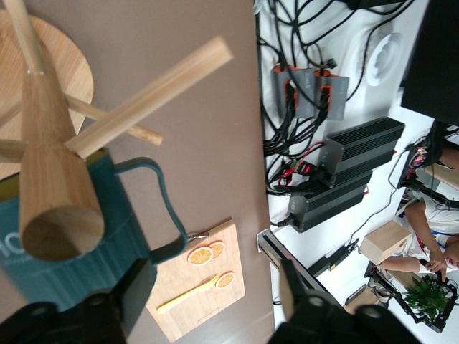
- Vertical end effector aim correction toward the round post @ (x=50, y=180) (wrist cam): Up.
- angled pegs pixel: (x=151, y=97)
